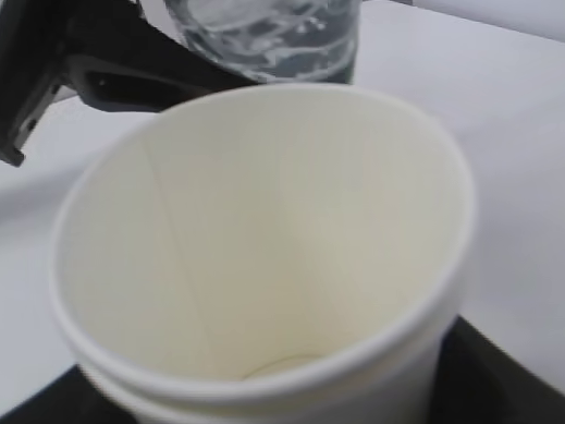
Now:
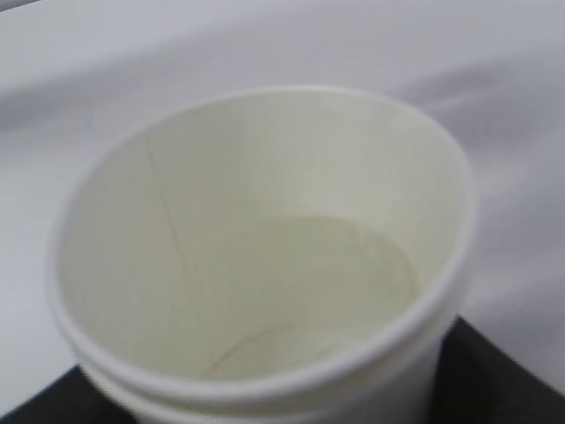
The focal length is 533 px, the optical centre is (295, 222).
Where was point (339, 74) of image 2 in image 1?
hidden
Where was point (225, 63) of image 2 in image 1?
hidden
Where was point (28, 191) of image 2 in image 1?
[7, 277]
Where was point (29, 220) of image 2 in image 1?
[9, 302]
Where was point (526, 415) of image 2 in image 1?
on the gripper
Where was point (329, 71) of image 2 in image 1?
hidden
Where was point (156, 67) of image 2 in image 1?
hidden
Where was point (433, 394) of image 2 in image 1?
on the gripper
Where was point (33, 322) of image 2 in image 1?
[14, 388]
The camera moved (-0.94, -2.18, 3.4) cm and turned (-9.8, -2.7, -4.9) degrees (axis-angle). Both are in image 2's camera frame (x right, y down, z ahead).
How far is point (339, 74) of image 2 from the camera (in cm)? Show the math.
In image 1: hidden, so can't triangulate
Depth by eye ≈ 36.3 cm
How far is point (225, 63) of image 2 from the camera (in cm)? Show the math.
In image 1: hidden, so can't triangulate
Depth by eye ≈ 40.6 cm
